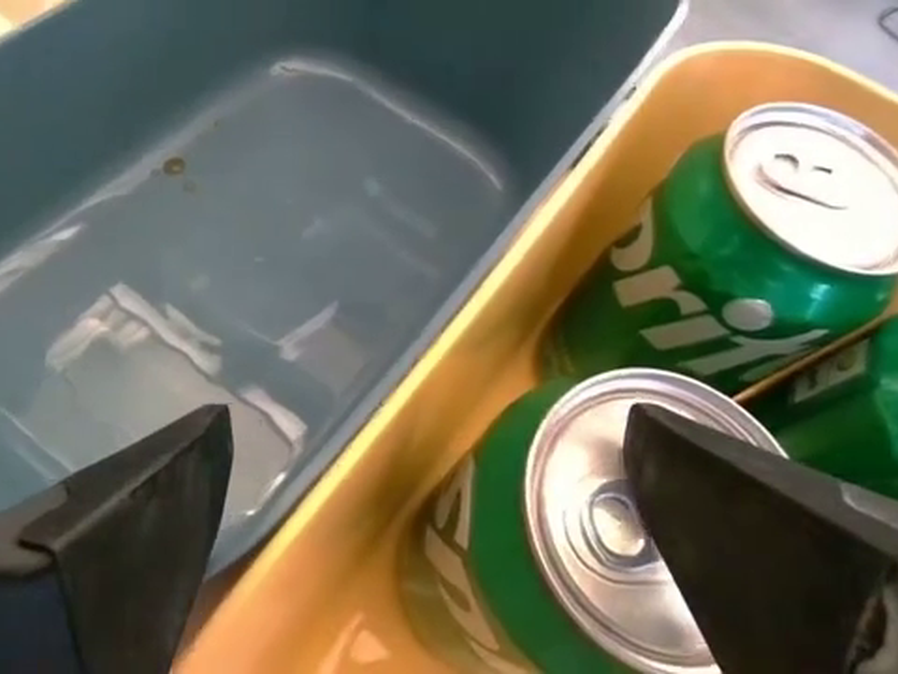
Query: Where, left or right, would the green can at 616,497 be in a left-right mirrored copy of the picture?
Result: Left.
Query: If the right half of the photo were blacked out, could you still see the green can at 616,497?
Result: No.
